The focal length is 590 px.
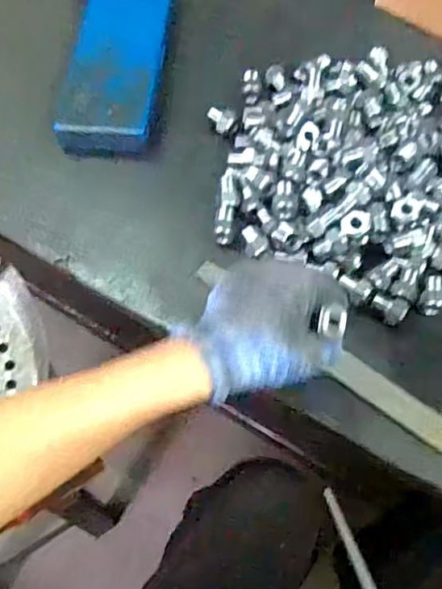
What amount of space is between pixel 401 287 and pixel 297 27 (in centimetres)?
36.3

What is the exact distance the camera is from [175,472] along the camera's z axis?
1.03 meters

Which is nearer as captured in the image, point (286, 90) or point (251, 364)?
point (251, 364)

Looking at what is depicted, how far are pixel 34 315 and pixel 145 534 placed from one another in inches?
23.25

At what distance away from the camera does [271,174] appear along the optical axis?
20.97 inches

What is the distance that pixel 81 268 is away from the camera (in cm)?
53.0

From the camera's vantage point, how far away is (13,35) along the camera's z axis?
2.301 ft

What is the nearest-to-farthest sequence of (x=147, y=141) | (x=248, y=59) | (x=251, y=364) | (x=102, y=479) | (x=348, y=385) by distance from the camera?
(x=251, y=364)
(x=348, y=385)
(x=147, y=141)
(x=248, y=59)
(x=102, y=479)

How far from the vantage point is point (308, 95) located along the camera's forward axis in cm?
58.4

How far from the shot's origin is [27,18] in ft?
2.32

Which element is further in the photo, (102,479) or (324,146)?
(102,479)

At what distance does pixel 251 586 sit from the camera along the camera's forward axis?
0.53m

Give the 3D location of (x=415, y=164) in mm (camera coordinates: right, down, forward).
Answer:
(173, -115, 529)

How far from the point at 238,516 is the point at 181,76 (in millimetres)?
465

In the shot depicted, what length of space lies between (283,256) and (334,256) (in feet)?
0.14

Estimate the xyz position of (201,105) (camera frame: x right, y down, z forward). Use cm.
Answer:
(-2.0, -19.4, 62.1)

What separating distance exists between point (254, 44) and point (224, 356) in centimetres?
45.6

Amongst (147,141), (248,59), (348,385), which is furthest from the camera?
(248,59)

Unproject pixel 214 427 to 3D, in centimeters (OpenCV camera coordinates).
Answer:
(-1.1, 24.5, 106.3)

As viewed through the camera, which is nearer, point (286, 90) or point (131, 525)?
point (286, 90)

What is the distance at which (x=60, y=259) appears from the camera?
53.2 centimetres

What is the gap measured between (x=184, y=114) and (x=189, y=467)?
2.143 feet

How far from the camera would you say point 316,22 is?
69.3 cm
